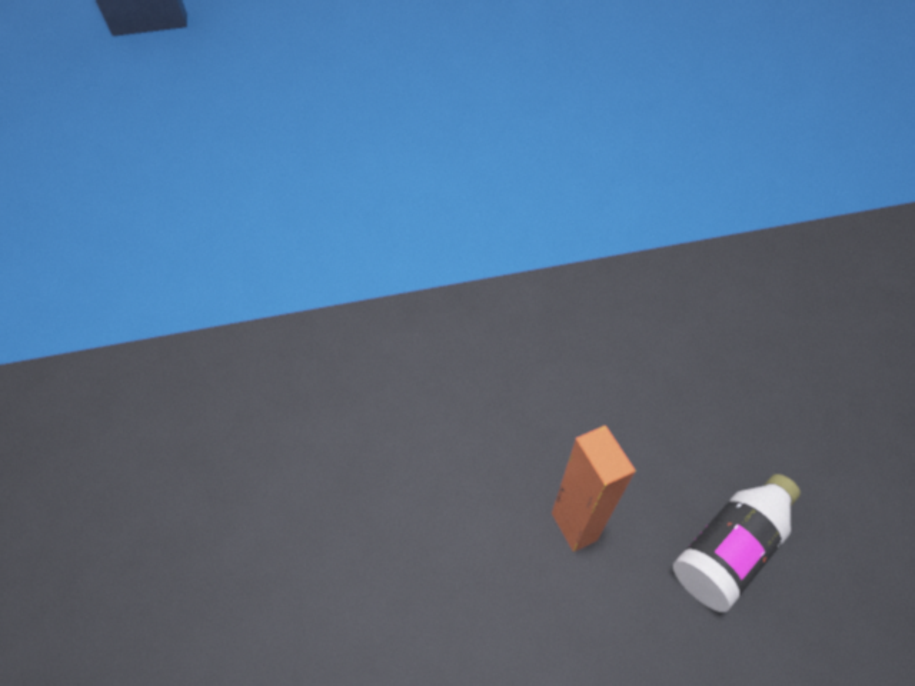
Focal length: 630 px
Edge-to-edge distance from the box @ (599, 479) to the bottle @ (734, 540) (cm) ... 7.0 centimeters
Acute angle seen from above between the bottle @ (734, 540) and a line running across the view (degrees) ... 42 degrees
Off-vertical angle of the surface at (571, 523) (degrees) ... 0 degrees
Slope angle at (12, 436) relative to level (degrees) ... 0 degrees
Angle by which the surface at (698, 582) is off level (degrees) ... 90 degrees
